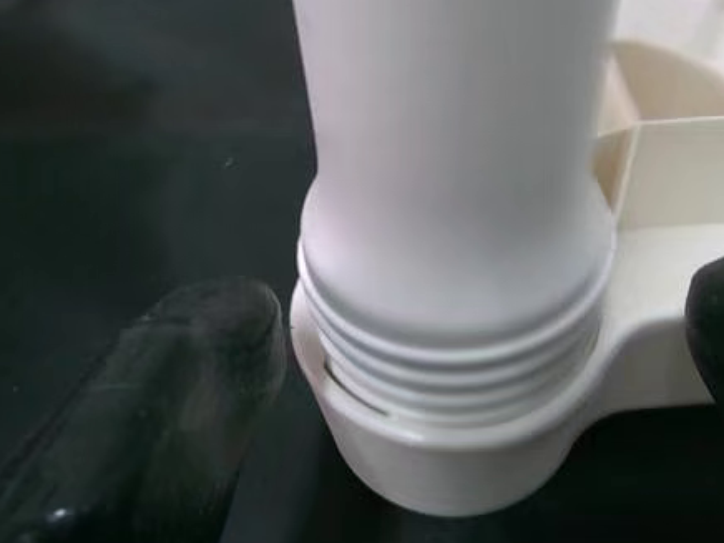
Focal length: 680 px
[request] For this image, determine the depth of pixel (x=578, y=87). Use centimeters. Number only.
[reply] 7.1
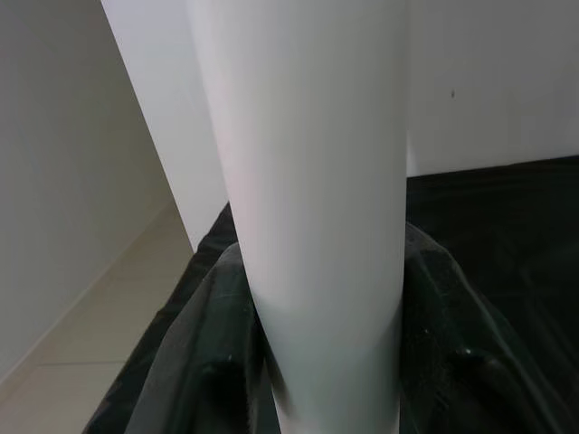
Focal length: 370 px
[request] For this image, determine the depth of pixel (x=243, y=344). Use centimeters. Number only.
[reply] 5.6
